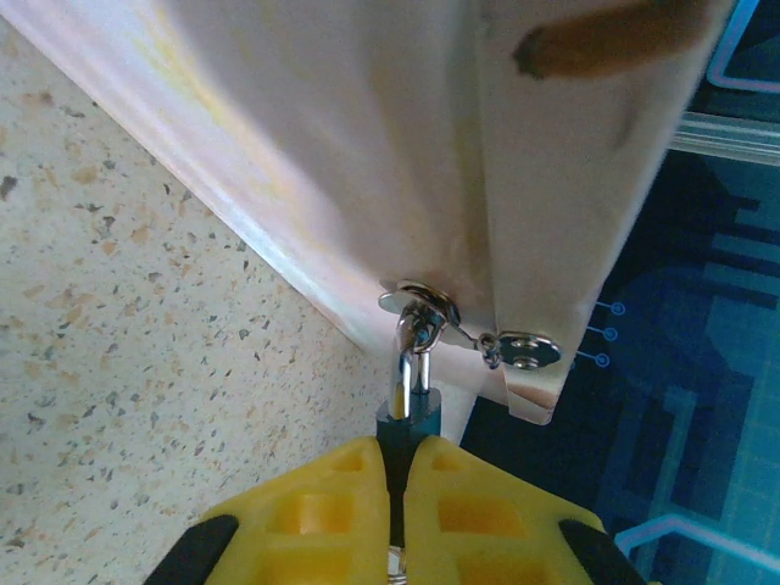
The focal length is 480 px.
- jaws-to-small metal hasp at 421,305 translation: right: 0 centimetres, up: 3 centimetres, forward: 2 centimetres
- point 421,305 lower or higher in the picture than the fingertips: higher
